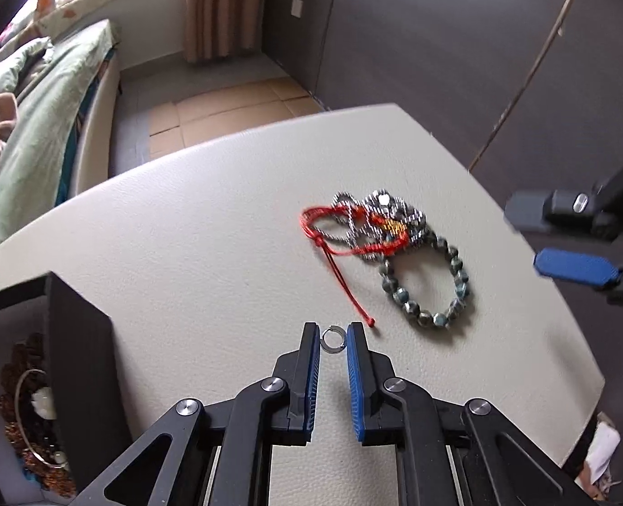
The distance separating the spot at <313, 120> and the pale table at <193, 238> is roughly 15.2 centimeters.
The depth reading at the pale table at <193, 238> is 16.2 centimeters.
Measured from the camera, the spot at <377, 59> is 66.9 centimeters away.
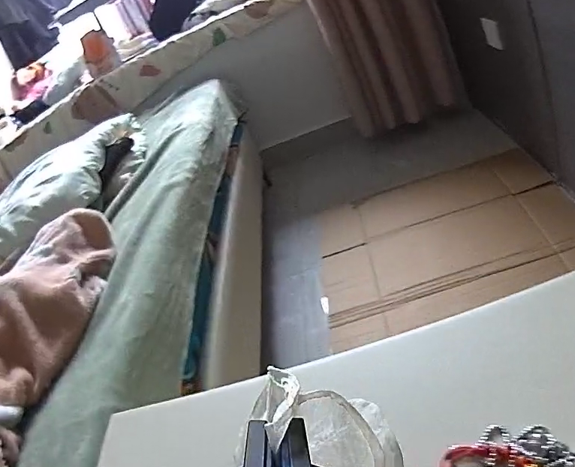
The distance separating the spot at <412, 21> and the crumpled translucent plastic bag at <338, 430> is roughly 158.7 centimeters.
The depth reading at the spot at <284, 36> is 158.4 centimeters.
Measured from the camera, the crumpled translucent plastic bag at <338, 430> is 14.2 centimeters away.
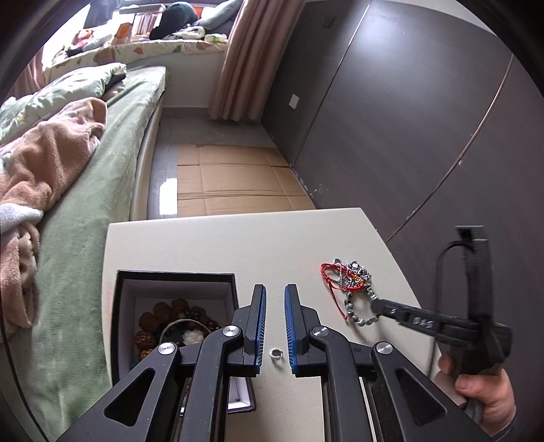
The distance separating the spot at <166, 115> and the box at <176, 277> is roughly 165.1 centimeters.
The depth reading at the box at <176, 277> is 16.0 centimeters.
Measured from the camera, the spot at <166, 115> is 126.3 centimeters away.
